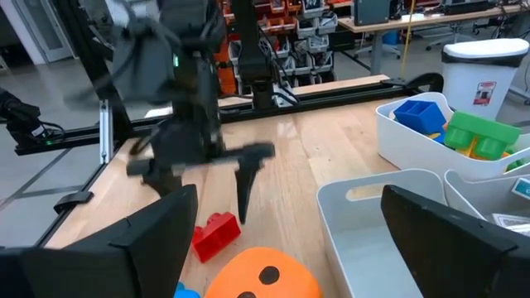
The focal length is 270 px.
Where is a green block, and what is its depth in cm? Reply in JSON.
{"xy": [495, 135], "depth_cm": 31.0}
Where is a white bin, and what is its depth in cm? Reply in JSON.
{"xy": [481, 62], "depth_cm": 168.2}
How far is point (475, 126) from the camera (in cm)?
32.4
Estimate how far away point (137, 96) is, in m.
0.23
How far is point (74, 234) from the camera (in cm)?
40.3
